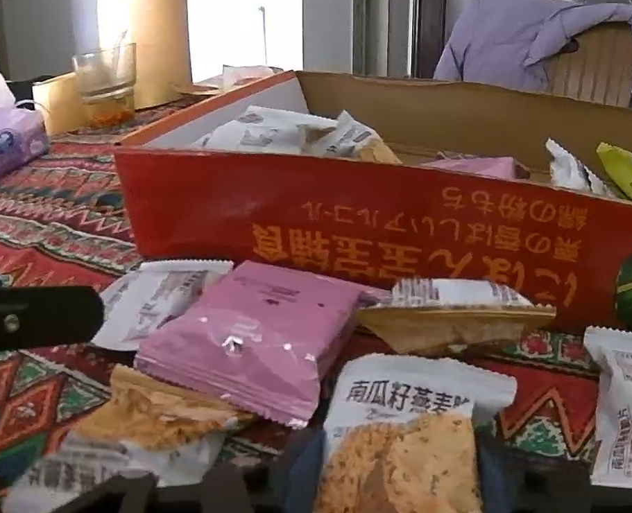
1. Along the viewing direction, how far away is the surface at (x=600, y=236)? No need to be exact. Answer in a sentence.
It's about 18 centimeters away.
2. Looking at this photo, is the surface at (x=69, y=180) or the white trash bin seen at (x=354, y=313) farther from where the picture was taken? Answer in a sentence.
I can't answer that: there isn't a white trash bin in the photo.
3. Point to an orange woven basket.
I can't find the orange woven basket in this picture.
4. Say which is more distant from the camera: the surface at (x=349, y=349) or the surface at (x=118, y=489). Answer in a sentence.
The more distant is the surface at (x=349, y=349).
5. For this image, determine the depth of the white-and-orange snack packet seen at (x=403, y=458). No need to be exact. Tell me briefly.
Somewhere near 12 centimeters.
